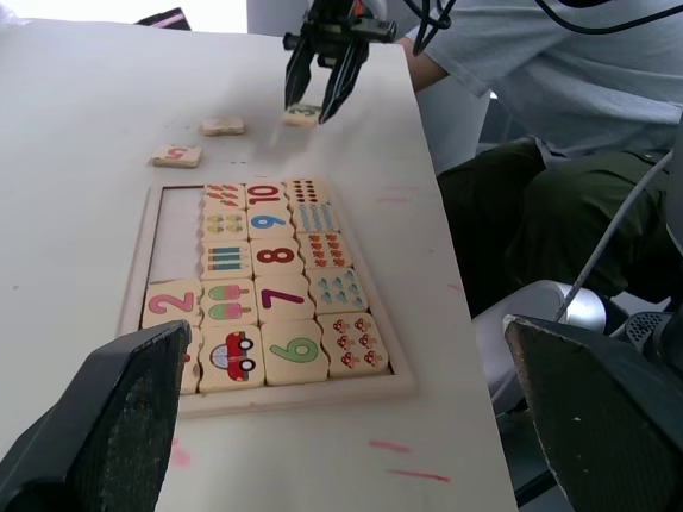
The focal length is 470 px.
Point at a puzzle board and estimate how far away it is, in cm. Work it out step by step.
Pixel: (265, 274)
Edges: (122, 307), (372, 282)
Span in pixels = sqrt((372 - 122)^2 + (307 - 282)^2) = 251 px
True span ≈ 13.2 cm
Distance from the camera = focal length * true span / span in pixels = 470 * 13.2 / 251 = 24.7 cm
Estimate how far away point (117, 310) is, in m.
0.237
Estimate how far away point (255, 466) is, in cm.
17.8
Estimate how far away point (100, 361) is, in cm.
7.4
